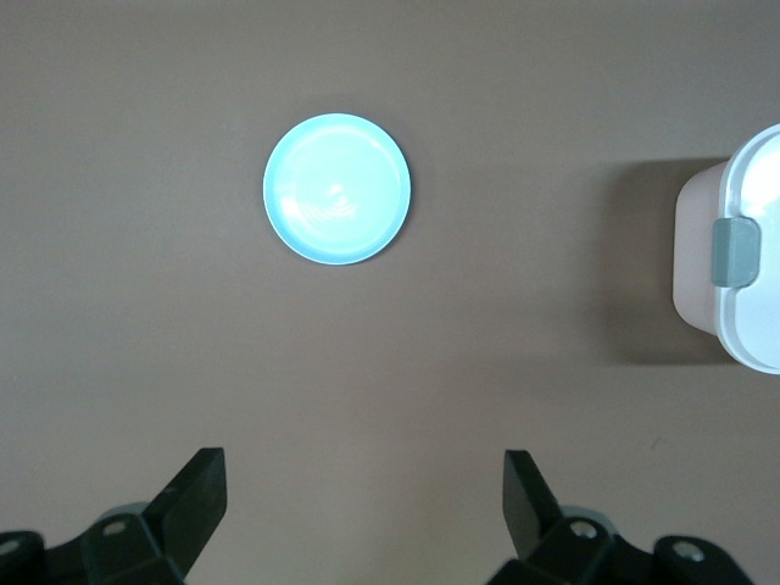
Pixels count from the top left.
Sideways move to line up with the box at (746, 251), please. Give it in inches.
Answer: right: 13.2 inches
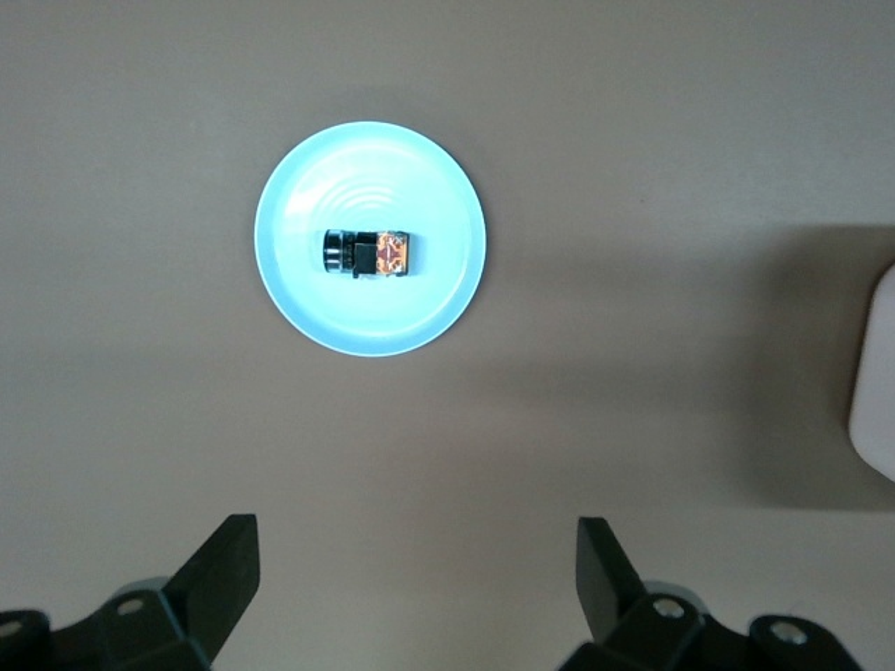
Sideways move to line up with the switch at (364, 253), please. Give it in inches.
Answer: left: 2.3 inches
